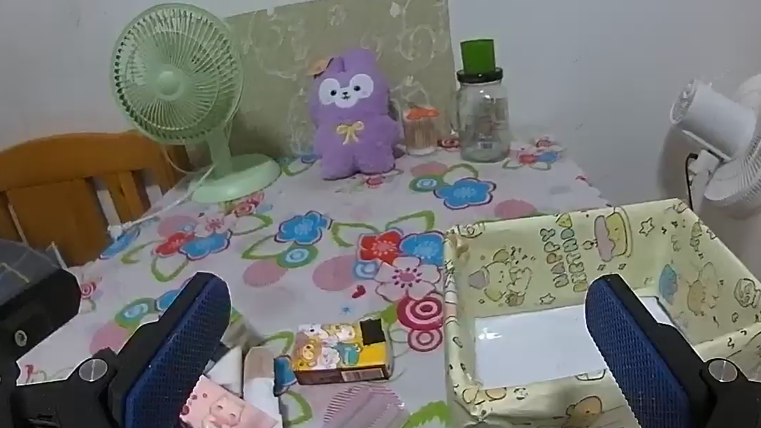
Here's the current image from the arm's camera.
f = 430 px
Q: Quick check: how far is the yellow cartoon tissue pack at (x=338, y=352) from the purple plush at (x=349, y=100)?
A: 453 millimetres
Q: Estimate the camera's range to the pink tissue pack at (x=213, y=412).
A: 240 millimetres
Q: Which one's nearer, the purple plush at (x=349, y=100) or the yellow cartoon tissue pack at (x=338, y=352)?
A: The yellow cartoon tissue pack
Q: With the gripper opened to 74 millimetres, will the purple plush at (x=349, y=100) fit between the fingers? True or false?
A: False
